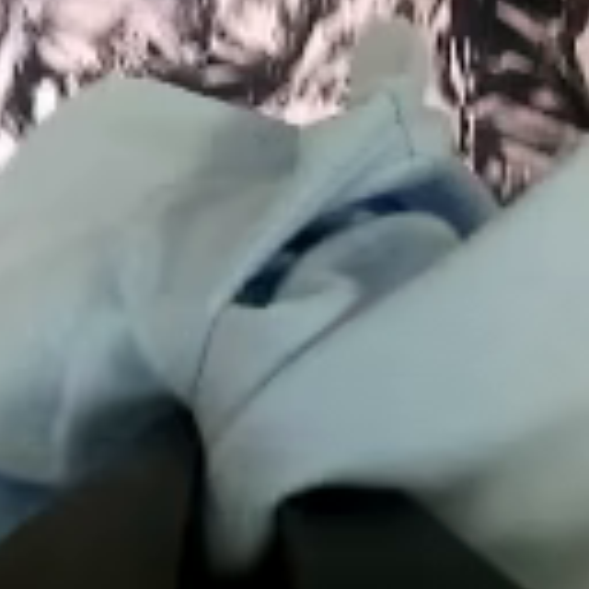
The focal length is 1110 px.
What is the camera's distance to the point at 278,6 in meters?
0.524

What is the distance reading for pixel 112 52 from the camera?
1.635 feet

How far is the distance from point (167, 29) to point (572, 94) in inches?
7.88

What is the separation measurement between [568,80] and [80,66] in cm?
23.8

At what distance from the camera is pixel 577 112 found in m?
0.545

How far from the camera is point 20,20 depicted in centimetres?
49.3

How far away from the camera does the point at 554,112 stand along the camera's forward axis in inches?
21.33

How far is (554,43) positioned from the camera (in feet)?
1.813

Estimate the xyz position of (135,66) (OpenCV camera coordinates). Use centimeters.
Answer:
(-7.3, -10.5, 49.9)

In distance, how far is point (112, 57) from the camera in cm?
49.8

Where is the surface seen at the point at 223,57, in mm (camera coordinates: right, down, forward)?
(-33, -111, 510)

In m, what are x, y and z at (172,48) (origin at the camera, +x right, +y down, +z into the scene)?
(-0.056, -0.114, 0.506)

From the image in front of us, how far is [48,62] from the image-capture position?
49.0cm

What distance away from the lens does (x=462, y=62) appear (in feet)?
1.766
